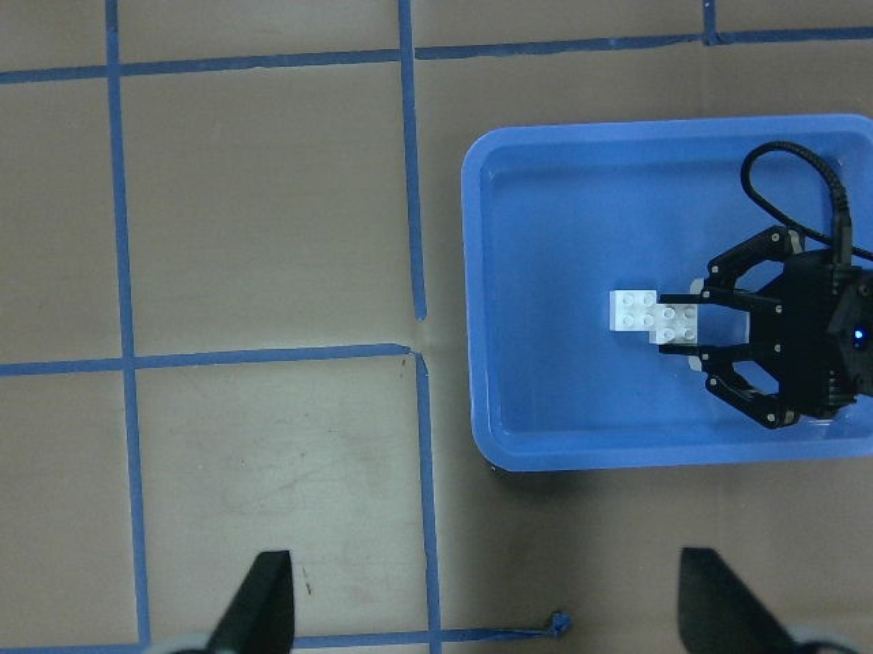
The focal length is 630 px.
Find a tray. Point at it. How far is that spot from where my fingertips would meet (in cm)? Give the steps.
Where the fingertips would meet: pixel (488, 555), depth ≈ 16.0 cm
Tray: pixel (580, 211), depth ≈ 51.7 cm
Forward = object depth - fingertip depth = 51.7 - 16.0 = 35.7 cm
Right of the fingertips ≈ 10.1 cm
Down from the fingertips ≈ -15.2 cm
Straight-line distance = √(forward² + right² + down²) = √(35.7² + 10.1² + (-15.2)²) = 40.1 cm
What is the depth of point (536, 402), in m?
0.521
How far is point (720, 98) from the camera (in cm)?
51.6
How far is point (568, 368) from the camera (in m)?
0.520
